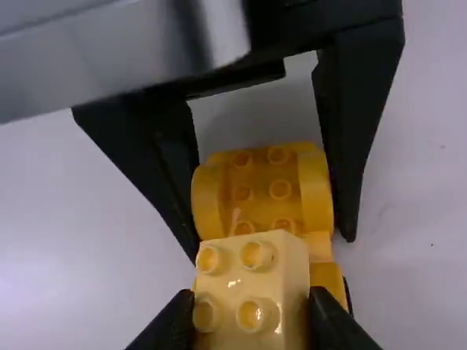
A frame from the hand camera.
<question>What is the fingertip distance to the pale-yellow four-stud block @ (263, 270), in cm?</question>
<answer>approx 1.3 centimeters</answer>
